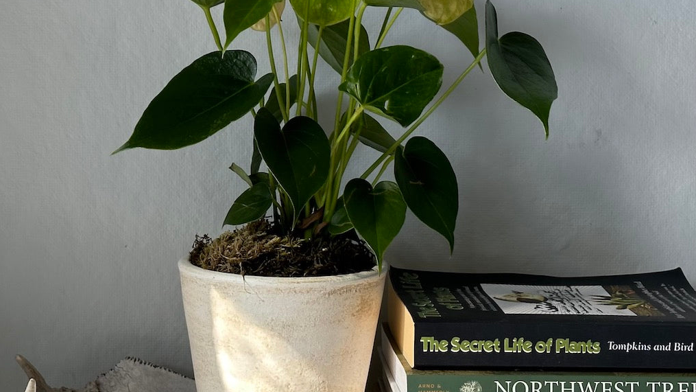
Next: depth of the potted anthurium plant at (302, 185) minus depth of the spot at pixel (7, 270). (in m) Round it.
-0.21

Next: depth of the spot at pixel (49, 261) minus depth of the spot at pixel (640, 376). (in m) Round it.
0.17

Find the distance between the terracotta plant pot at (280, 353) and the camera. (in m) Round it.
0.86

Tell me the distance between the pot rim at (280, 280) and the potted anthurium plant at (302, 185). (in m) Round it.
0.08

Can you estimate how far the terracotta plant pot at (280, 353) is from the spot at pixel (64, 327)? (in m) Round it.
0.24

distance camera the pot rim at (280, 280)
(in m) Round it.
0.85

